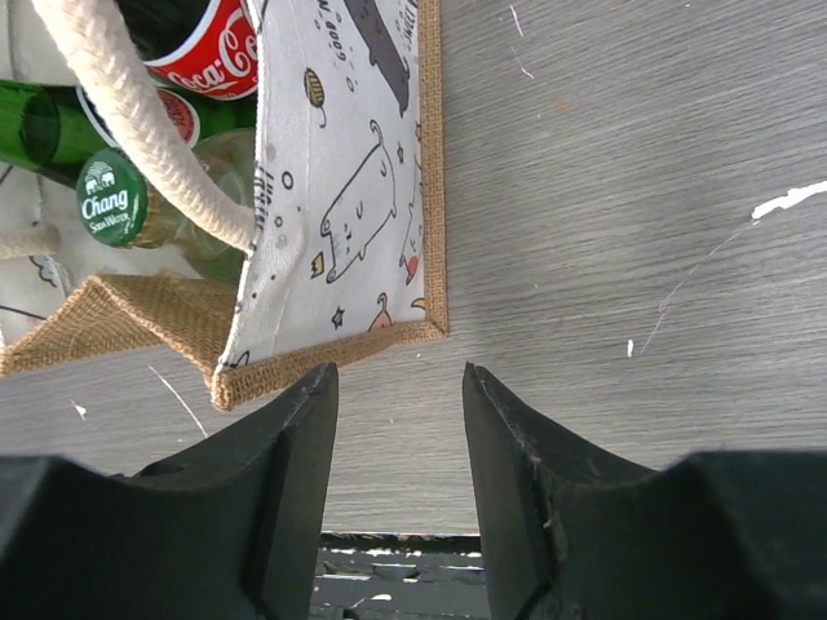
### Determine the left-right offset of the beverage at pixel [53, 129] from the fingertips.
left 12.0 cm

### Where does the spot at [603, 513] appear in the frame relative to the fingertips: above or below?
below

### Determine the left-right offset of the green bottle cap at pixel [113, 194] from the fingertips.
left 7.8 cm

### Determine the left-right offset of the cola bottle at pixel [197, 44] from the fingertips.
left 6.2 cm

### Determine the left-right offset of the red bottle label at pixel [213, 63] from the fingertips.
left 6.1 cm

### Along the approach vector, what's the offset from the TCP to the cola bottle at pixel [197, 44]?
8.1 cm

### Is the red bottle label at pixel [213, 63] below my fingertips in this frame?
nope

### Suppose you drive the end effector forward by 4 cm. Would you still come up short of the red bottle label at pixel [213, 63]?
yep

